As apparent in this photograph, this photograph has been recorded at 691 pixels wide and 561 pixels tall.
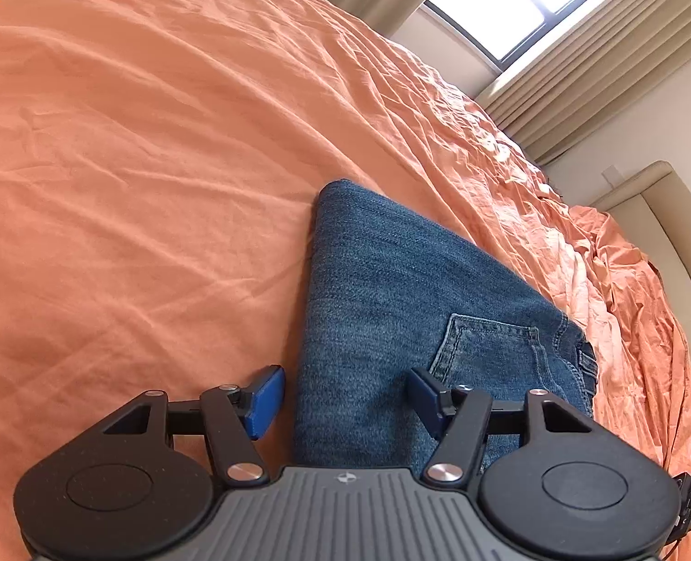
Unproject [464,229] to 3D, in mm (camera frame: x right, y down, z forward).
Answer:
(113, -49, 305)

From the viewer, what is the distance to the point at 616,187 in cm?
114.1

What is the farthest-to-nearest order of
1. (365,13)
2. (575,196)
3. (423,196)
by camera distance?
(575,196) → (365,13) → (423,196)

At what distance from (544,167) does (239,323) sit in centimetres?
202.8

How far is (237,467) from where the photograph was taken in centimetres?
6.0

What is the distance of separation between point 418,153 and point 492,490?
358mm

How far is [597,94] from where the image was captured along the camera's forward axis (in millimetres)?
1150

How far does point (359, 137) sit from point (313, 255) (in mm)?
141

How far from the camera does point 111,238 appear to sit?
0.396 feet

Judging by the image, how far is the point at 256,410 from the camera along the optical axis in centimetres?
9.4

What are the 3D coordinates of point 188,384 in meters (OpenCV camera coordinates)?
(-0.061, 0.040, 0.118)

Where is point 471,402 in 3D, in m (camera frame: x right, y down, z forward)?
(0.036, 0.035, 0.088)

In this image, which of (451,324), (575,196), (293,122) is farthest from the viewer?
(575,196)

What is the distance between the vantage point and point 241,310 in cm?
14.8

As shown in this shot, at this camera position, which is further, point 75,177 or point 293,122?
point 293,122

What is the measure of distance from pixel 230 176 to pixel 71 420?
0.486ft

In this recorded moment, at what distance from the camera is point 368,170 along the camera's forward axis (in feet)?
0.861

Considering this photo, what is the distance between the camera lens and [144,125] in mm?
155

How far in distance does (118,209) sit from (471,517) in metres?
0.168

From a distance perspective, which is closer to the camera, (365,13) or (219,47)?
(219,47)

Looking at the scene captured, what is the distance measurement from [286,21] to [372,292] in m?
0.397

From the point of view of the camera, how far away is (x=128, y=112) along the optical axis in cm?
15.1

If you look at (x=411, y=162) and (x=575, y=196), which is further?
(x=575, y=196)
